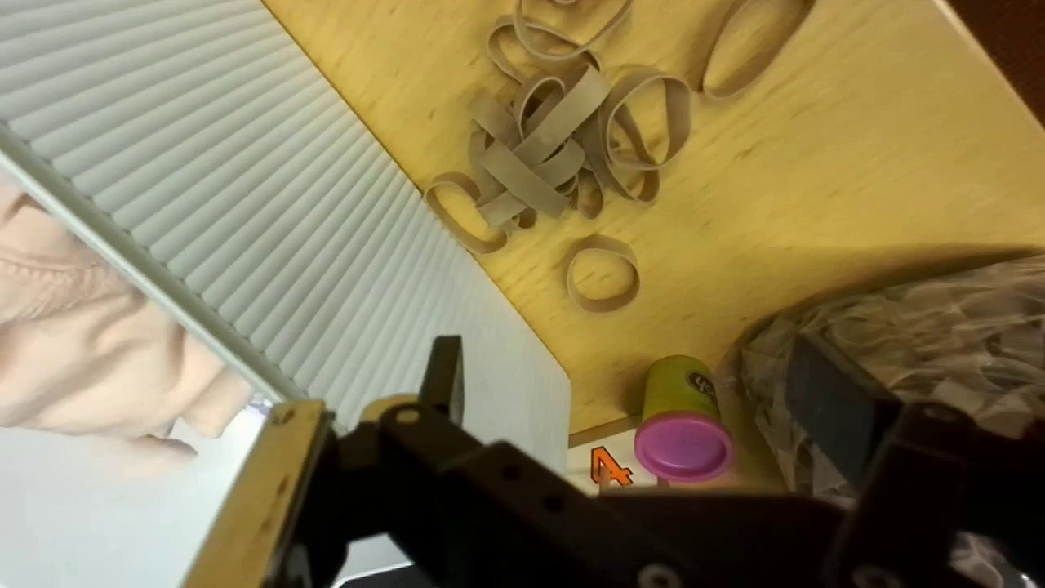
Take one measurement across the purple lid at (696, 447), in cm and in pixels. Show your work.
Actual size ≈ 5.1 cm
Endpoints: (634, 447), (732, 447)
Size in pixels = 732 - 634 = 98 px
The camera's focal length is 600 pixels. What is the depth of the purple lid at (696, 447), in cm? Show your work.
Depth = focal length · actual size / size in pixels = 600 · 5.1 / 98 = 31.2 cm
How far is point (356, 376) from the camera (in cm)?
22.0
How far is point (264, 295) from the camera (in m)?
0.199
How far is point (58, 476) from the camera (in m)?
0.377
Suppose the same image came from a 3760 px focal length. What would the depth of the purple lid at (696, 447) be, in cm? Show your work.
Depth = focal length · actual size / size in pixels = 3760 · 5.1 / 98 = 195.7 cm
